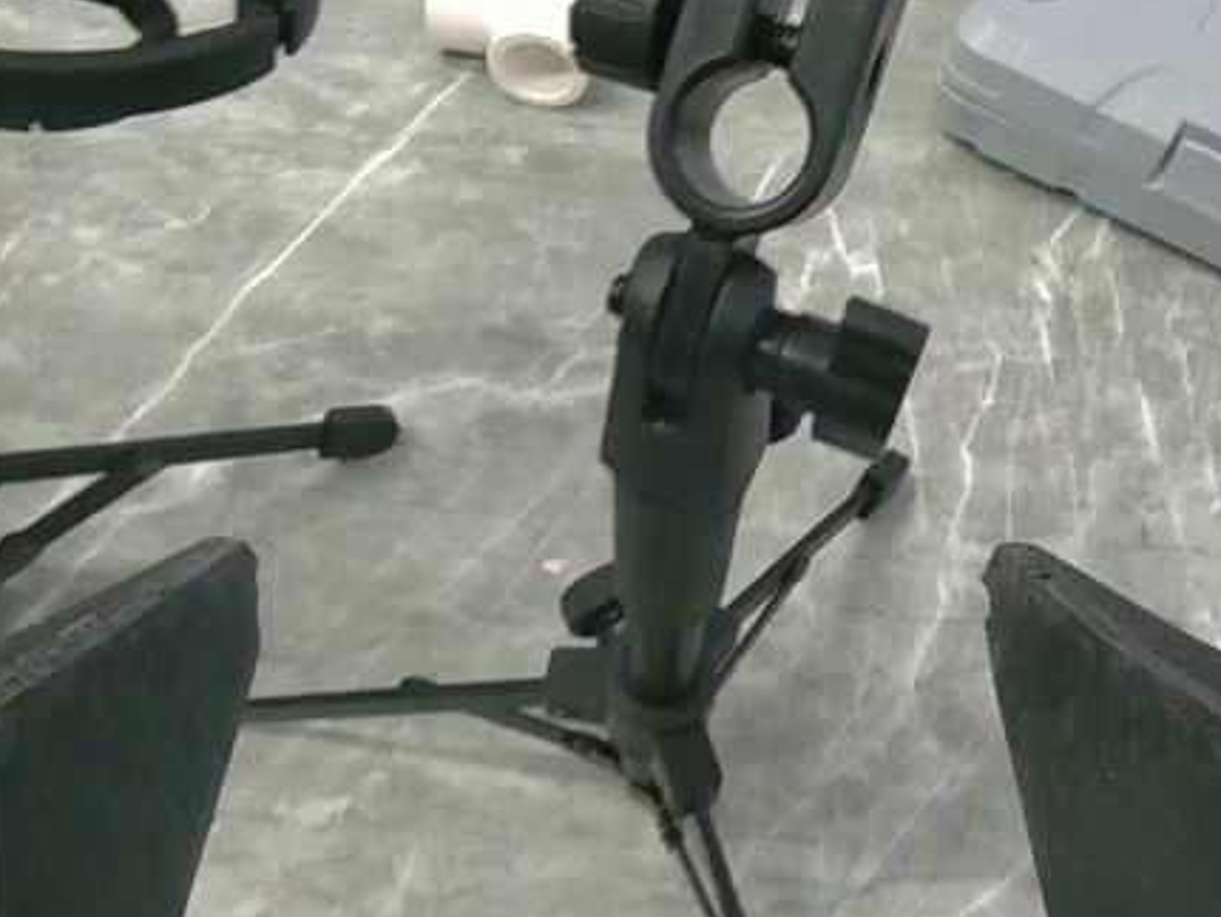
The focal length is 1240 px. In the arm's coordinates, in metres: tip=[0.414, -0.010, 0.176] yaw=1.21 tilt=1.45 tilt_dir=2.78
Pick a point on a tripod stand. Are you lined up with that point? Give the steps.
Tripod stand: pixel (728, 373)
Where the gripper would land if lowered vertically: (601, 887)
Offset right in the image ≈ 0.012 m
Offset up in the image ≈ 0.015 m
Image right, in the arm's axes = (cos(yaw), sin(yaw)) = (cos(1.21), sin(1.21)) = (0.353, 0.936)
Image up, in the arm's axes = (-sin(yaw), cos(yaw)) = (-0.936, 0.353)
Move = offset right * image right + offset up * image up = 0.012 * (0.353, 0.936) + 0.015 * (-0.936, 0.353) = (-0.010, 0.017) m
Goal = tip + move = (0.414, -0.010) + (-0.010, 0.017) = (0.404, 0.007) m
Distance to move = sqrt((-0.010)^2 + 0.017^2) = 0.01972 m
Lined up (within 0.02 m)? 0.01972 < 0.02, so yes
